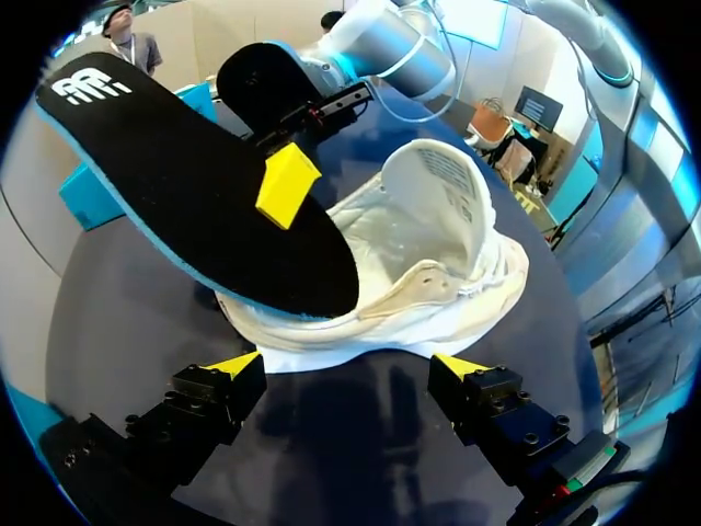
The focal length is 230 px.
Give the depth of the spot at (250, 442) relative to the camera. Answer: 14.1 centimeters
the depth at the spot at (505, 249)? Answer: 17.3 centimeters
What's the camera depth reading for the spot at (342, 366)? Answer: 18.6 centimeters
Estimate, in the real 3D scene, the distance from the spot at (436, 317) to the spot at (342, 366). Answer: 9.0 centimeters
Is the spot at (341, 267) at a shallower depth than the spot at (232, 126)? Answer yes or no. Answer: yes
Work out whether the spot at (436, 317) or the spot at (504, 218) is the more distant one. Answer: the spot at (504, 218)
